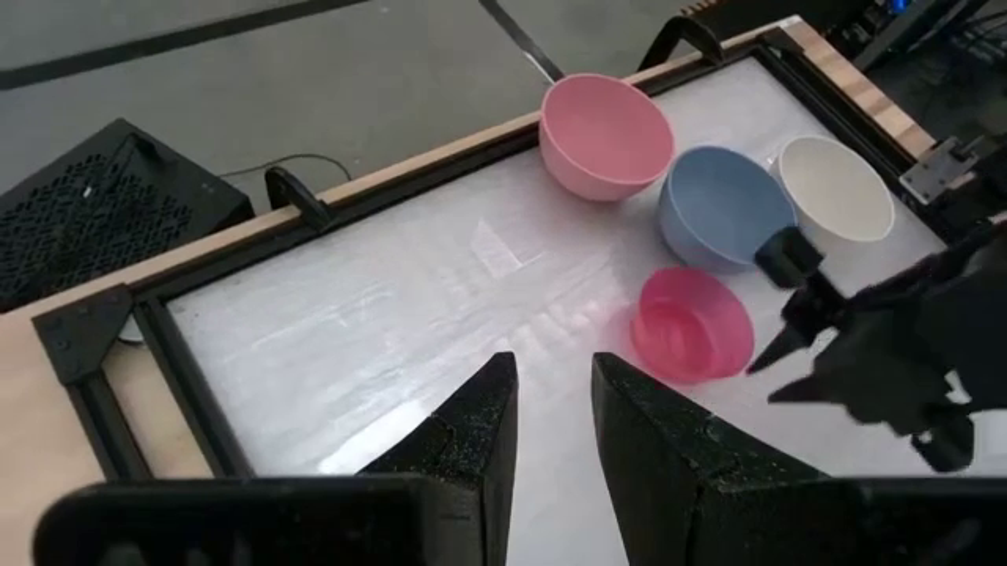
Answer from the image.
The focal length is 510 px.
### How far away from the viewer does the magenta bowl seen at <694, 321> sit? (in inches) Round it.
21 inches

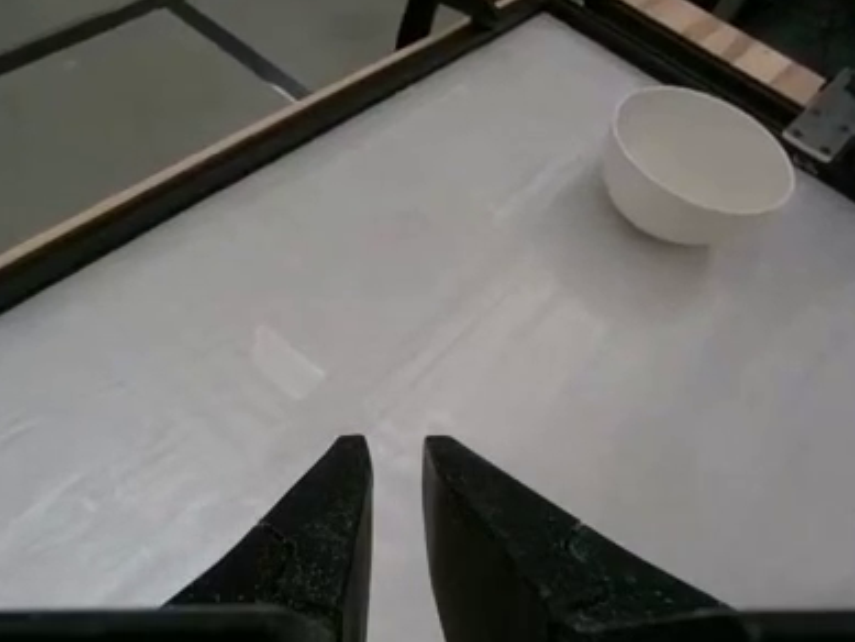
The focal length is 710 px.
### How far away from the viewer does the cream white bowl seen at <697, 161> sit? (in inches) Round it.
25 inches

